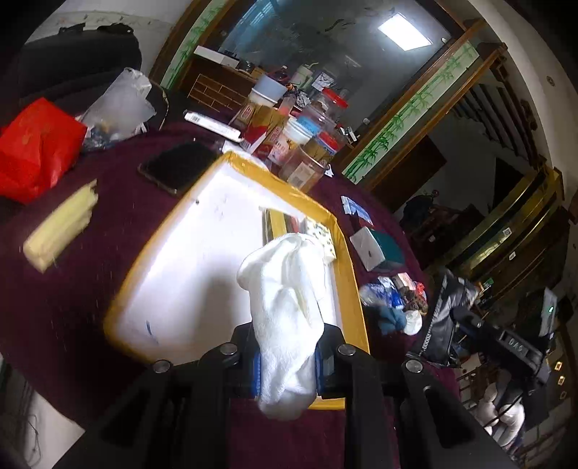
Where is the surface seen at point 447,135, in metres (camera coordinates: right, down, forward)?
(3.363, -2.343, 3.262)

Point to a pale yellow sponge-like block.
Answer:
[60, 226]

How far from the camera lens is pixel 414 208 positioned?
3014 mm

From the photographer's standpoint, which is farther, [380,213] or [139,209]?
[380,213]

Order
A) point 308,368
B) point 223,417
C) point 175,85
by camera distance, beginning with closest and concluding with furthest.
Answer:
1. point 223,417
2. point 308,368
3. point 175,85

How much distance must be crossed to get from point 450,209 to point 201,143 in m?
3.74

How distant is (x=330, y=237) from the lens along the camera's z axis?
0.37 meters

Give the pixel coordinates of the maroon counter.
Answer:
[90,253]

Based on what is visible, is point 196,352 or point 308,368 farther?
point 196,352

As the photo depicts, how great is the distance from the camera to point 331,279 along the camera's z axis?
31.5 cm

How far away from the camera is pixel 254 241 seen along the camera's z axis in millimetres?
284

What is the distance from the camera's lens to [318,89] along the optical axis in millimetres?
1151

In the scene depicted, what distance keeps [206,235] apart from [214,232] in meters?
0.01

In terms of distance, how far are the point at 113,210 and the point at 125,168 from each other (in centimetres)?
8.0

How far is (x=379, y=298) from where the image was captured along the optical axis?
13.19 inches

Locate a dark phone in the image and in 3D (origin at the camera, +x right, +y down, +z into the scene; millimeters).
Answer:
(177, 168), at (-153, -114, 275)

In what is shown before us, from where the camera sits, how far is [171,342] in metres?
0.15

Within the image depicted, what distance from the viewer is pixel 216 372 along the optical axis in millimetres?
67

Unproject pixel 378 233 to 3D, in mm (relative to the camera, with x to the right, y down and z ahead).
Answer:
(212, -34, 472)

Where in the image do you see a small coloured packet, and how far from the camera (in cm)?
(285,224), 32.2 cm

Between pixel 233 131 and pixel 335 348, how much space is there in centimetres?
48.2
